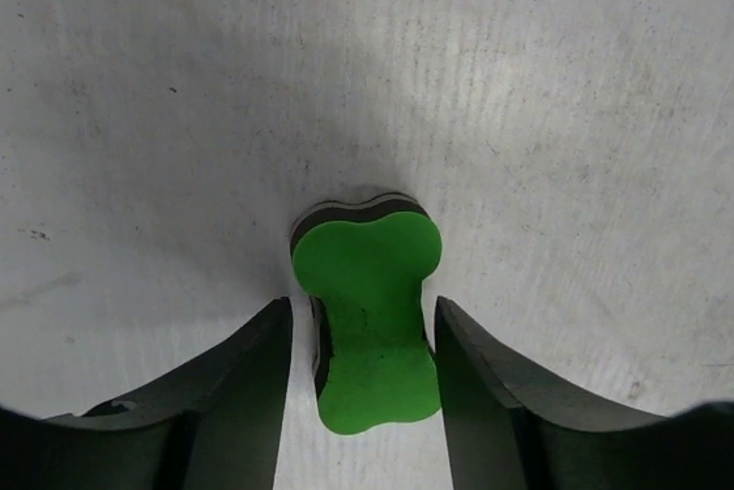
[request] How far sideways must you move the gripper to be aligned with the green eraser at [368, 256]? No need to be exact. Answer in a sentence.
[reply] With respect to the gripper tips, the lateral displacement of the green eraser at [368, 256] is 2 millimeters to the right.
